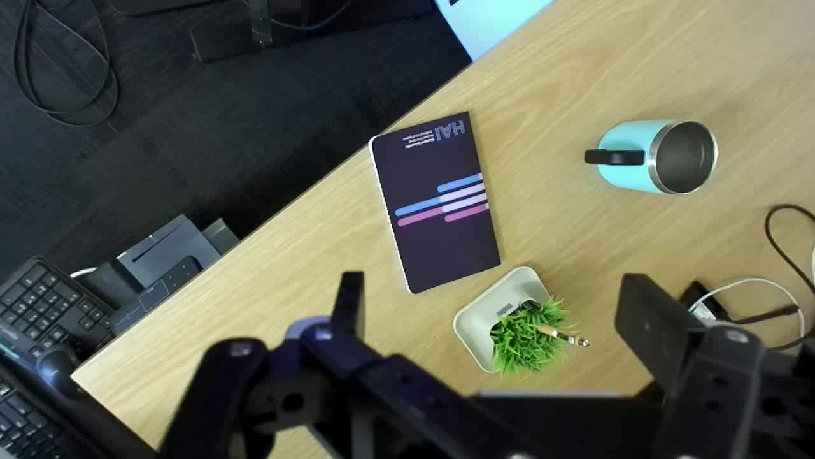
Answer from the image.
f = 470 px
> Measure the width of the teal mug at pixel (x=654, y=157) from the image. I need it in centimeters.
roughly 9 cm
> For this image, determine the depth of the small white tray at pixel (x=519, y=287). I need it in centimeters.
roughly 66 cm
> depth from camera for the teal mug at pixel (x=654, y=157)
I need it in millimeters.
roughly 551 mm
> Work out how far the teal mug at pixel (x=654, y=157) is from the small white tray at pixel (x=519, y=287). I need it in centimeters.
roughly 24 cm
